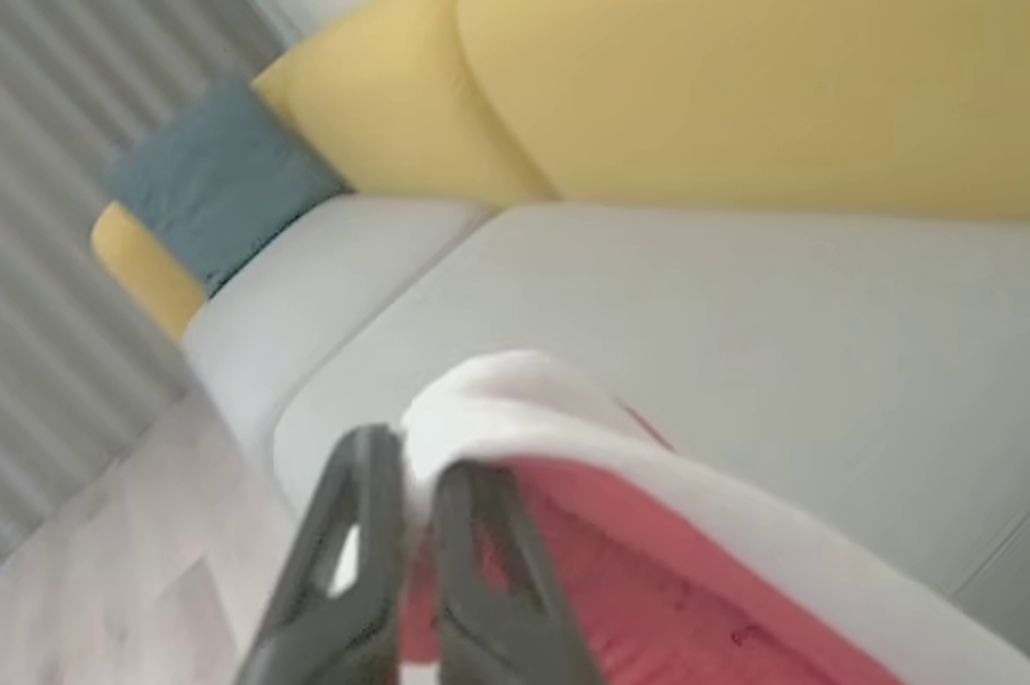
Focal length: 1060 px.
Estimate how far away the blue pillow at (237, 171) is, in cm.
269.1
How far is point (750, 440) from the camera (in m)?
0.722
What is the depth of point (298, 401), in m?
1.545
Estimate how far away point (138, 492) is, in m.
3.077
